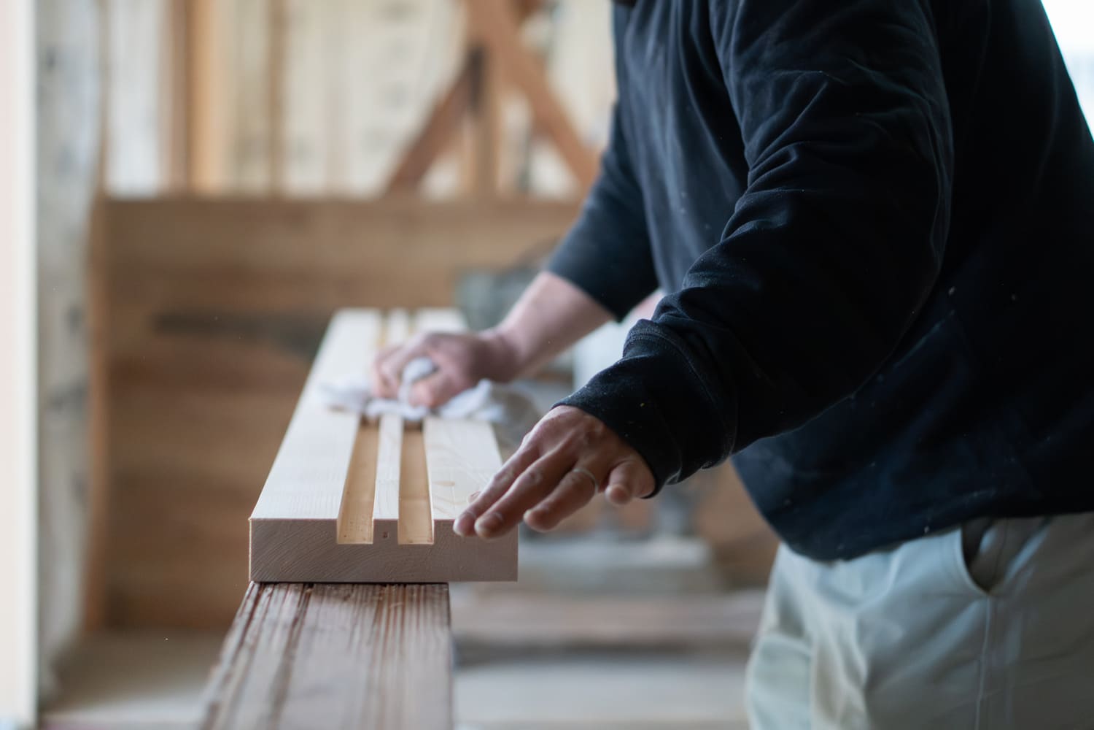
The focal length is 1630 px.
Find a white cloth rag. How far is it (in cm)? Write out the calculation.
Pixel: (462, 405)
Endpoints: (319, 387), (538, 416)
Size in the image = √((538 − 319)² + (416 − 387)²) = 221 px
Real size ≈ 22.0 cm
Depth = focal length × real size / size in the image = 1630 × 22.0 / 221 = 162.3 cm
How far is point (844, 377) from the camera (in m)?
1.216
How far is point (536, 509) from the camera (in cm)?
114.6
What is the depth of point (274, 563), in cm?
124.9
